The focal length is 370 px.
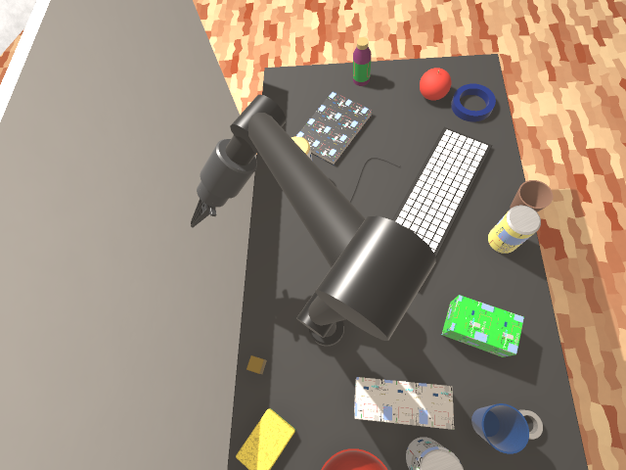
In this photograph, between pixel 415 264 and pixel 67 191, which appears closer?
pixel 415 264

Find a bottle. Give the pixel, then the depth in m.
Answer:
(362, 63), 1.004 m

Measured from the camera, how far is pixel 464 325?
73.6cm

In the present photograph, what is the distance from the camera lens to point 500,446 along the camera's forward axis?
2.150 ft

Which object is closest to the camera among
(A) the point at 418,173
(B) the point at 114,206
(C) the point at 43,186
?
(C) the point at 43,186

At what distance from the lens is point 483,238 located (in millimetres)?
876

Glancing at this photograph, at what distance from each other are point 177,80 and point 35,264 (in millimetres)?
564

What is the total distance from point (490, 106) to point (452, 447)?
82.0 cm

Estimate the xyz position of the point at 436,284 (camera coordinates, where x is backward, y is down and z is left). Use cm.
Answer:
(-84.6, 11.2, -28.1)

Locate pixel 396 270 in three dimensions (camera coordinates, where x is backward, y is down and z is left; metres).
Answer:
(-0.233, 0.022, -0.052)

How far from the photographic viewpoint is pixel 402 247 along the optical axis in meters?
0.236

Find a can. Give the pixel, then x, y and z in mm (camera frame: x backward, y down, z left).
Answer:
(514, 229), at (-754, -11, -407)

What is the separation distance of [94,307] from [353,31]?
2.050 meters

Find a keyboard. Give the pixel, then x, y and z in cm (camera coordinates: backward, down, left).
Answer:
(442,186), at (-91.7, -11.9, -31.9)

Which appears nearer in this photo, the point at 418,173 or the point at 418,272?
the point at 418,272

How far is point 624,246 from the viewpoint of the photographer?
1.507 m

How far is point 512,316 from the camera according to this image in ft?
2.407

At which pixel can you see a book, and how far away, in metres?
[335,126], 1.012 metres

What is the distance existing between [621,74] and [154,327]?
91.42 inches

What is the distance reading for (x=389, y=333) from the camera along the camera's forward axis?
0.236m

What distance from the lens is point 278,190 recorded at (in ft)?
3.207
